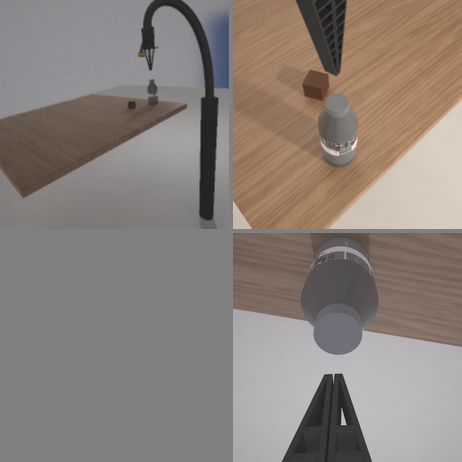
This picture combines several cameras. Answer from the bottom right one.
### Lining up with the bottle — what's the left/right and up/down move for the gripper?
right 0.0 cm / up 1.5 cm

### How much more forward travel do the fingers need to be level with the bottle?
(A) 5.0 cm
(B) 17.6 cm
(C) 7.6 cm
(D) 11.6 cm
C

